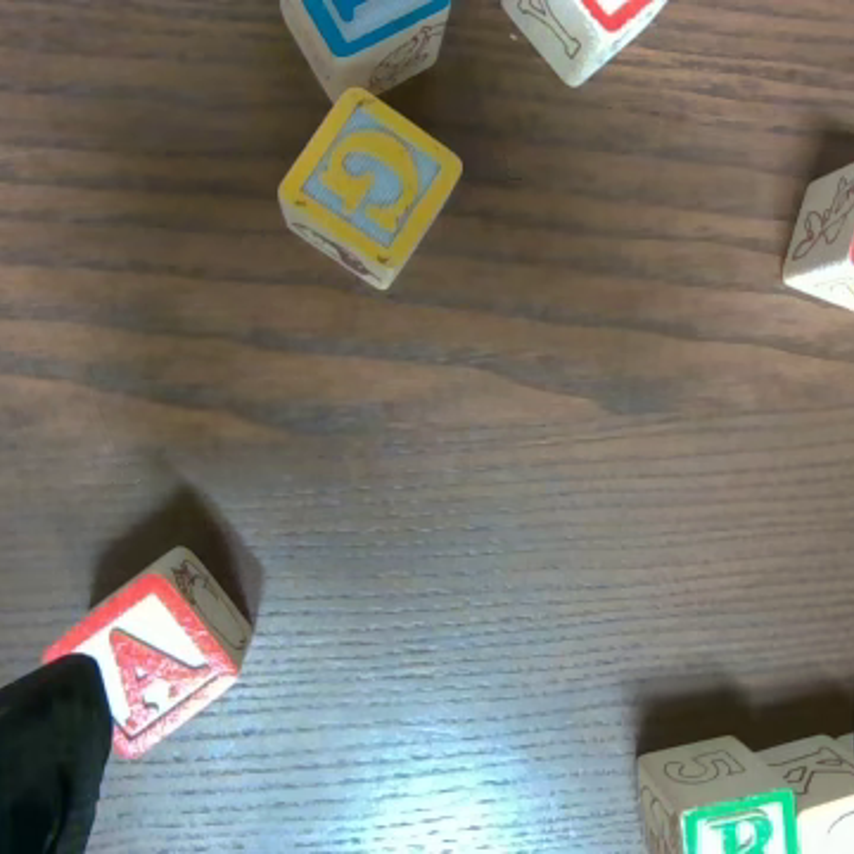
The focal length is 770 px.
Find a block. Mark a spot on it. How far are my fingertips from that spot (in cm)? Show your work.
Where the fingertips would meet: pixel (469, 700), depth ≈ 9.5 cm
Block: pixel (150, 653), depth ≈ 16.1 cm
Ahead = object depth - fingertip depth = 16.1 - 9.5 = 6.6 cm
Right of the fingertips ≈ -6.8 cm
Down from the fingertips ≈ 1.4 cm
Distance = √(ahead² + right² + down²) = √(6.6² + (-6.8)² + 1.4²) = 9.6 cm
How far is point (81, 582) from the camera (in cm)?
18.7
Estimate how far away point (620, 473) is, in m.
0.210
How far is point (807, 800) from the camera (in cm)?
19.0
